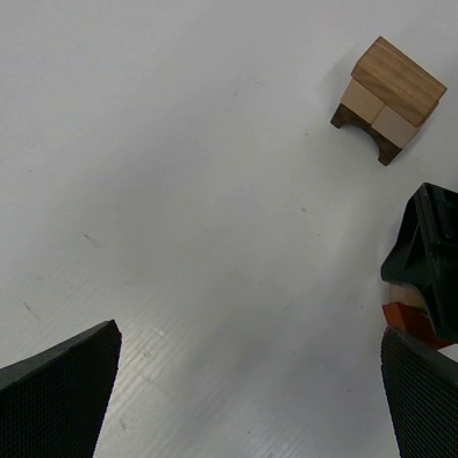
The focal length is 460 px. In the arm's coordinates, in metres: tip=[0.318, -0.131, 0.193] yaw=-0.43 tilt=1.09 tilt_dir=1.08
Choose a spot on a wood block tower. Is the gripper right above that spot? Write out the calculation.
Wood block tower: at (389, 97)
Spot straight below the gripper: (229, 354)
Error right in the picture ≈ 0.101 m
Error up in the picture ≈ 0.173 m
Picture right, in the arm's axes = (cos(yaw), sin(yaw)) = (cos(-0.43), sin(-0.43)) = (0.909, -0.417)
Picture up, in the arm's axes = (-sin(yaw), cos(yaw)) = (0.417, 0.909)
Move = error right × picture right + error up × picture up = 0.101 × (0.909, -0.417) + 0.173 × (0.417, 0.909) = (0.164, 0.115) m
Target = tip + move = (0.318, -0.131) + (0.164, 0.115) = (0.482, -0.016) m
Length of the move = √(0.164² + 0.115²) = 0.200 m
Lined up (within 0.02 m)? 0.200 ≥ 0.02, so no
